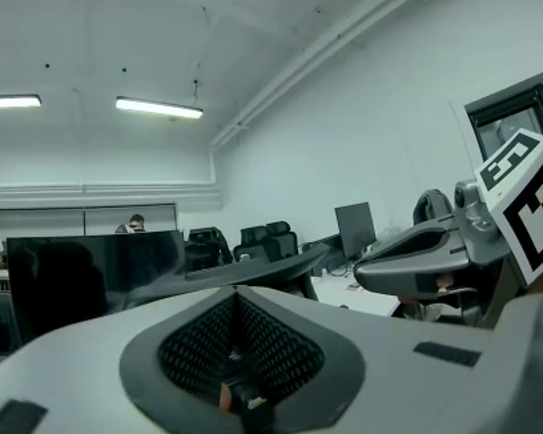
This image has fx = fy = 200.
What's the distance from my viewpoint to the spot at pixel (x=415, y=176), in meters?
About 1.768 meters.

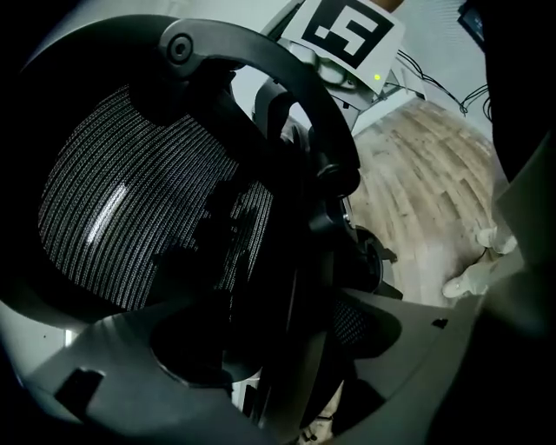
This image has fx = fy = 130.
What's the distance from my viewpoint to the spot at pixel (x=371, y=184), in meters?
About 1.124 meters.

